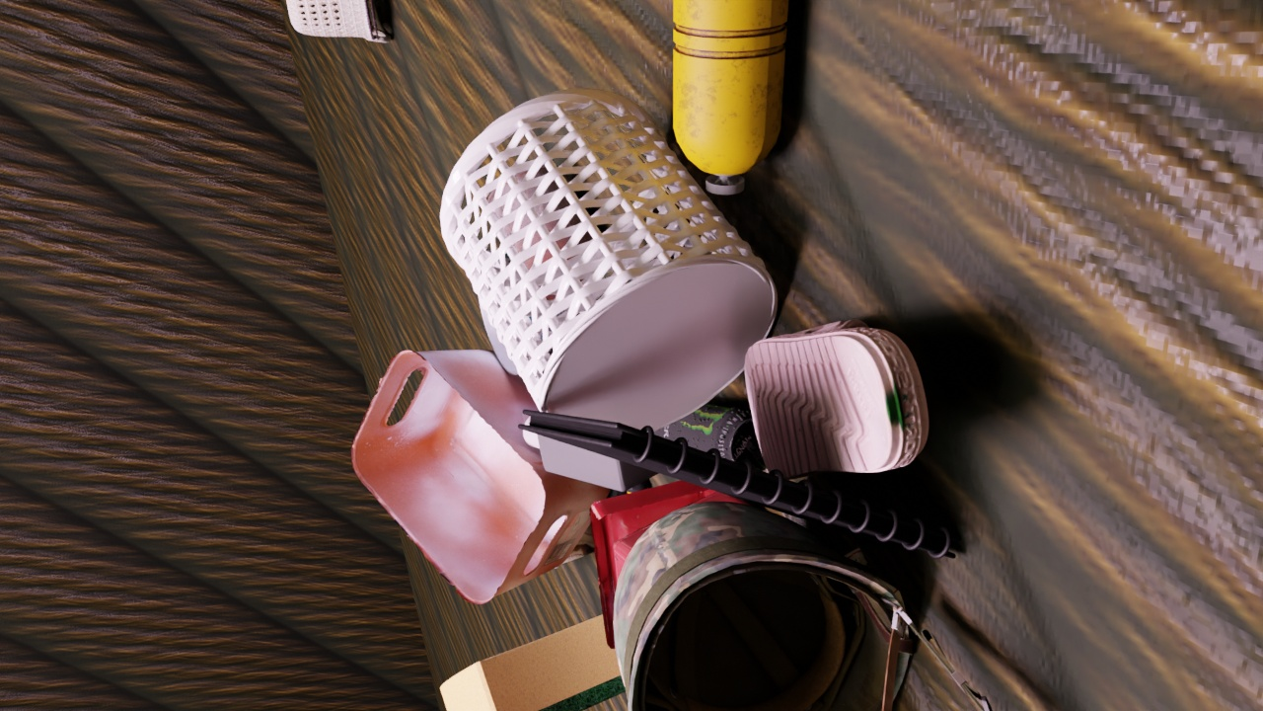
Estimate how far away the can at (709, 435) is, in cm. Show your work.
Opposite edges: (656, 431), (763, 463)
Real size: about 9.0 cm
Size in pixels = sqrt((763 - 656)^2 + (463 - 431)^2) = 112 px
Focal length: about 910 px
Depth = focal length * real size / size in pixels = 910 * 9.0 / 112 = 73.1 cm
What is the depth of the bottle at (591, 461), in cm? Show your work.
Opposite edges: (523, 436), (652, 472)
Real size: about 13.0 cm
Size in pixels = sqrt((652 - 523)^2 + (472 - 436)^2) = 134 px
Depth = focal length * real size / size in pixels = 910 * 13.0 / 134 = 88.3 cm
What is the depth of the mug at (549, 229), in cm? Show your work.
Opposite edges: (515, 153), (515, 304)
Real size: about 15.2 cm
Size in pixels = 304 - 153 = 151 px
Depth = focal length * real size / size in pixels = 910 * 15.2 / 151 = 91.6 cm
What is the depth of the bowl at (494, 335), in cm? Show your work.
Opposite edges: (547, 255), (515, 375)
Real size: about 14.3 cm
Size in pixels = sqrt((547 - 515)^2 + (375 - 255)^2) = 124 px
Depth = focal length * real size / size in pixels = 910 * 14.3 / 124 = 104.9 cm
